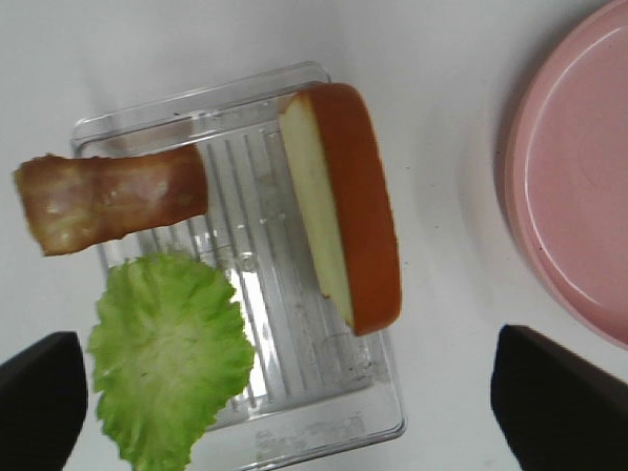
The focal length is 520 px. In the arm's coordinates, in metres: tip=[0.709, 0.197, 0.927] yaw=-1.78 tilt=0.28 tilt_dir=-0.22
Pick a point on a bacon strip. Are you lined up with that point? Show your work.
Bacon strip: at (82, 204)
Going straight down, the gripper lands at: (282, 254)
Error right in the picture ≈ -0.095 m
Error up in the picture ≈ 0.031 m
Picture right, in the arm's axes = (cos(yaw), sin(yaw)) = (cos(-1.78), sin(-1.78)) = (-0.208, -0.978)
Picture up, in the arm's axes = (-sin(yaw), cos(yaw)) = (0.978, -0.208)
Move = error right × picture right + error up × picture up = -0.095 × (-0.208, -0.978) + 0.031 × (0.978, -0.208) = (0.050, 0.086) m
Goal = tip + move = (0.709, 0.197) + (0.050, 0.086) = (0.759, 0.283) m
Distance to move = √(0.050² + 0.086²) = 0.099 m
Lined up (within 0.02 m)? 0.099 ≥ 0.02, so no
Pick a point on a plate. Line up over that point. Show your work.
Plate: at (566, 181)
Going straight down, the gripper lands at: (282, 254)
Error right in the picture ≈ 0.165 m
Error up in the picture ≈ 0.046 m
Picture right, in the arm's axes = (cos(yaw), sin(yaw)) = (cos(-1.78), sin(-1.78)) = (-0.208, -0.978)
Picture up, in the arm's axes = (-sin(yaw), cos(yaw)) = (0.978, -0.208)
Move = error right × picture right + error up × picture up = 0.165 × (-0.208, -0.978) + 0.046 × (0.978, -0.208) = (0.011, -0.171) m
Goal = tip + move = (0.709, 0.197) + (0.011, -0.171) = (0.720, 0.026) m
Distance to move = √(0.011² + (-0.171)²) = 0.171 m
Lined up before the move (within 0.02 m)? 0.171 ≥ 0.02, so no
